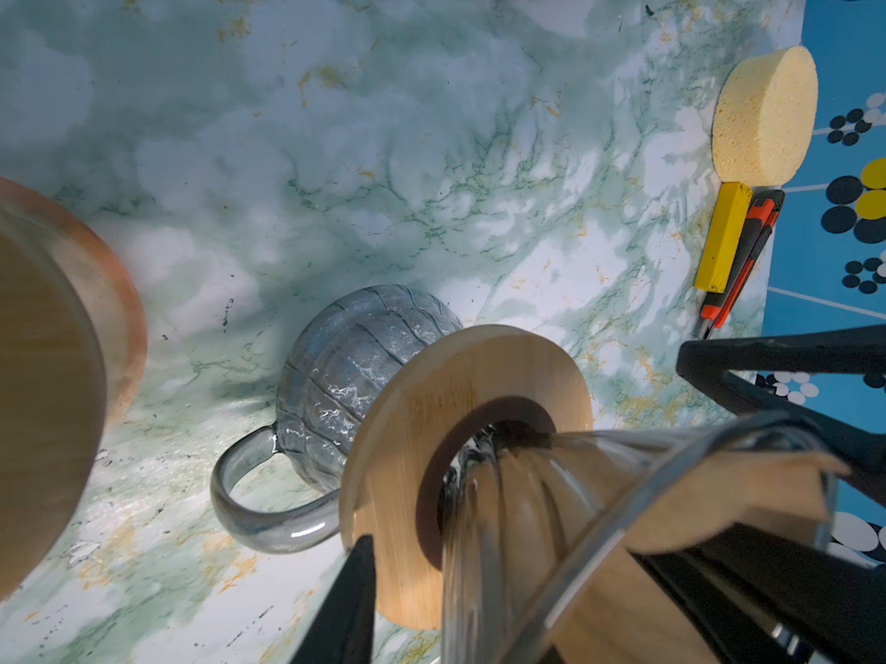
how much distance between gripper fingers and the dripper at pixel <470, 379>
The dripper at pixel <470, 379> is 0.047 m away.

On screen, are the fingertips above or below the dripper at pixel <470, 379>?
The fingertips appear below the dripper at pixel <470, 379> in the picture.

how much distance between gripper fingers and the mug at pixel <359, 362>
The mug at pixel <359, 362> is 0.085 m away.

